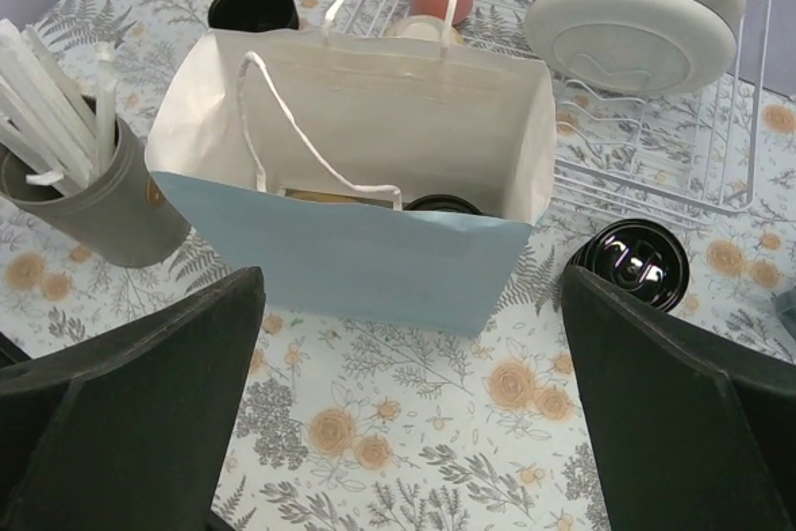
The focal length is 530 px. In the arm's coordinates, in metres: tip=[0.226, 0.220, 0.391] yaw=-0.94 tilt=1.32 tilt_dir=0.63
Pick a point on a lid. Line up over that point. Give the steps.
Lid: pixel (635, 254)
Spot straight below the gripper: (418, 409)
Gap right in the picture ~ 0.195 m
Gap up in the picture ~ 0.123 m
Picture right, in the arm's axes = (cos(yaw), sin(yaw)) = (cos(-0.94), sin(-0.94)) = (0.590, -0.808)
Picture up, in the arm's axes = (-sin(yaw), cos(yaw)) = (0.808, 0.590)
Move = gap right * picture right + gap up * picture up = 0.195 * (0.590, -0.808) + 0.123 * (0.808, 0.590) = (0.214, -0.085) m
New position = tip + move = (0.226, 0.220) + (0.214, -0.085) = (0.440, 0.135) m
Distance to move = sqrt(0.214**2 + (-0.085)**2) = 0.230 m
Lined up already (within 0.02 m)? 0.230 >= 0.02, so no
